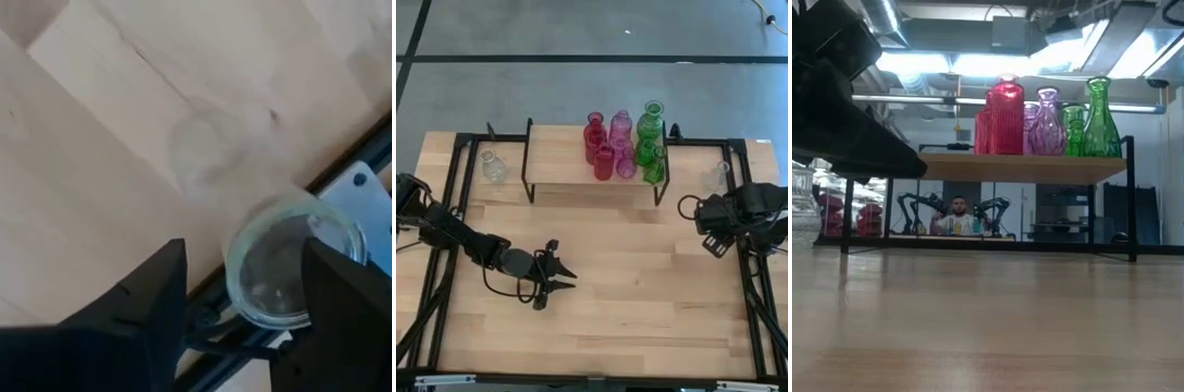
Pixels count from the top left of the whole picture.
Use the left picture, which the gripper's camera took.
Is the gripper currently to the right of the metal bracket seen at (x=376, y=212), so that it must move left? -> No.
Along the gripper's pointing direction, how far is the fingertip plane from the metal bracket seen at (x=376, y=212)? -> About 13.7 cm.
